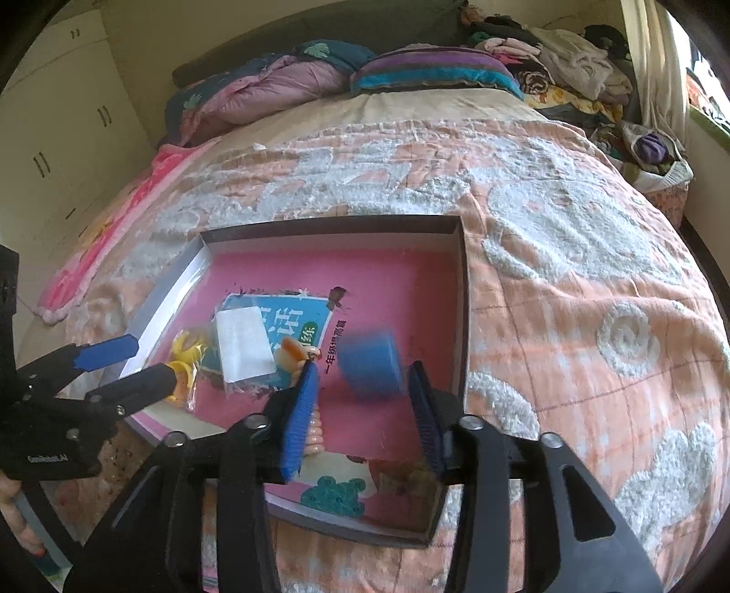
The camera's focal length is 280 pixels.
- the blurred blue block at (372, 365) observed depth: 15.6 cm
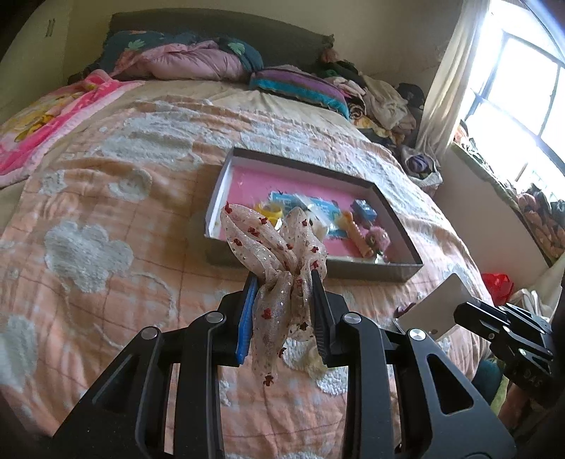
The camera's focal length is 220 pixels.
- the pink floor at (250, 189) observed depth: 34.3 cm
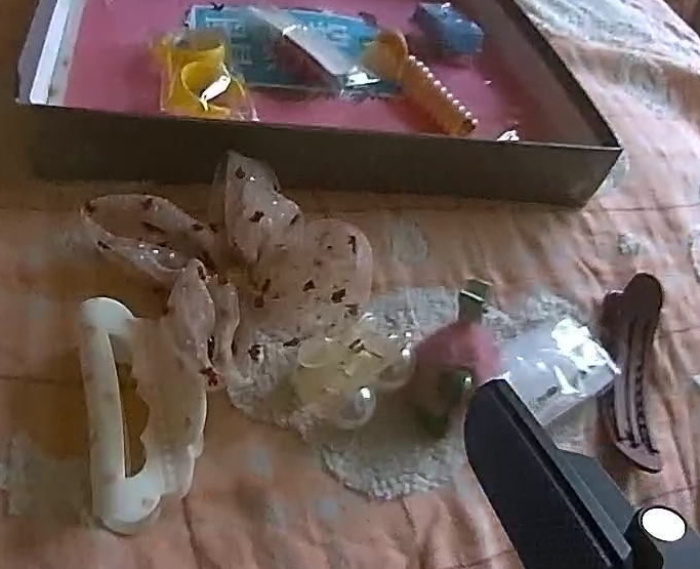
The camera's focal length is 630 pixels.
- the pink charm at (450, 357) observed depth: 23.0 cm
